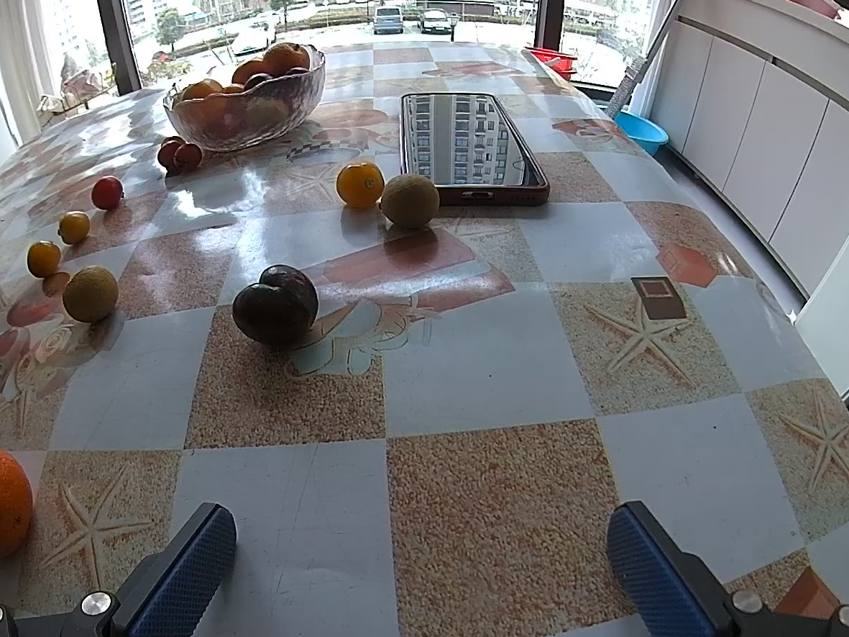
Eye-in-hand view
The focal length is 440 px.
(1) Pick the item nearer the photo's right edge: the dark plum or the phone?
Solution: the phone
(2) Would a gripper entering from the right border of the photo reach the dark plum sooner than one entering from the left border?
Solution: no
(3) Would it be incorrect to say the dark plum sits farther from the lens than the phone?
Solution: yes
(4) To bring the camera into contact with one of the phone or the dark plum, which needs more travel?
Solution: the phone
